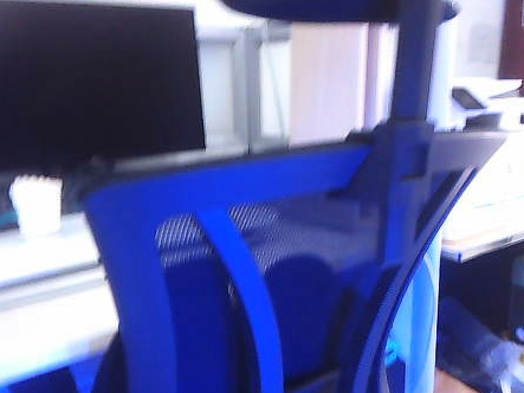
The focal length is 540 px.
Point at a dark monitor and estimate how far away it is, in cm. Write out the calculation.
Location: (63, 81)
Edge pixels: (60, 0), (63, 171)
Apparent size = √((63 − 60)² + (171 − 0)²) = 171 px
Actual size ≈ 31.7 cm
Depth = focal length × actual size / apparent size = 540 × 31.7 / 171 = 100.1 cm
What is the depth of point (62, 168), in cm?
107.6
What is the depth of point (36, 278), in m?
0.778
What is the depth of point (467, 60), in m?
1.974
